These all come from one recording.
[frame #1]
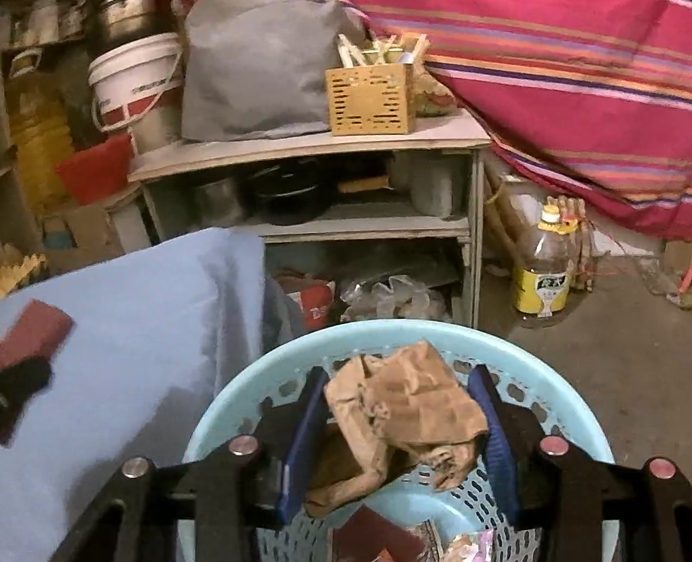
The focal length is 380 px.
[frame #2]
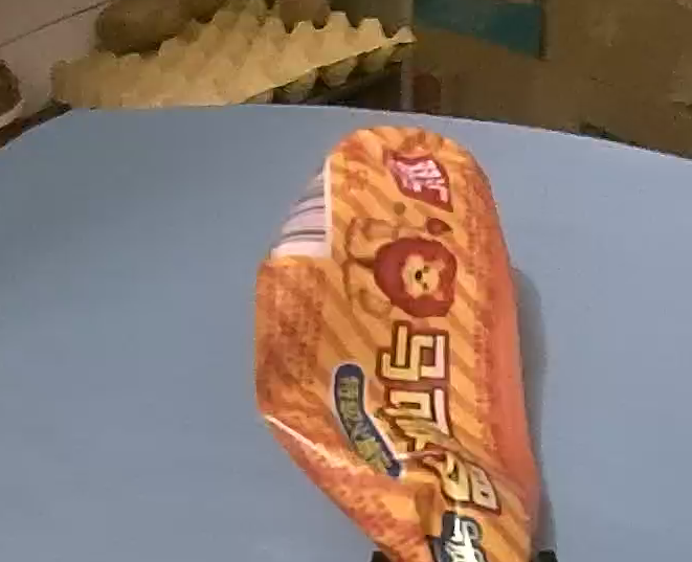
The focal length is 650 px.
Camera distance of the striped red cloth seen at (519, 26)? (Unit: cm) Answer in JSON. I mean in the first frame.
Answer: {"estimate_cm": 73}
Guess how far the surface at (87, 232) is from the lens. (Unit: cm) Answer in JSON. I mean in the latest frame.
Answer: {"estimate_cm": 26}
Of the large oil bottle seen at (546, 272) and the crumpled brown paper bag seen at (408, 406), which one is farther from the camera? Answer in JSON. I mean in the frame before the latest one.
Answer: {"estimate": "large oil bottle"}
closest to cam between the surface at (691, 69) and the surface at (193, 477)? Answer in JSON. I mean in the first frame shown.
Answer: {"estimate": "surface at (193, 477)"}
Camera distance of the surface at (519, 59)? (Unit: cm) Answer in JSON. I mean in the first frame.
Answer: {"estimate_cm": 78}
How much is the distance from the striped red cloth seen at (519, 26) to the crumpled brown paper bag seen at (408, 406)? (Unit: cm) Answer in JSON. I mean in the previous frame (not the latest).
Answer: {"estimate_cm": 102}
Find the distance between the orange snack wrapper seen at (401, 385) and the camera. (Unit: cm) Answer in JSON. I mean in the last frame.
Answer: {"estimate_cm": 12}
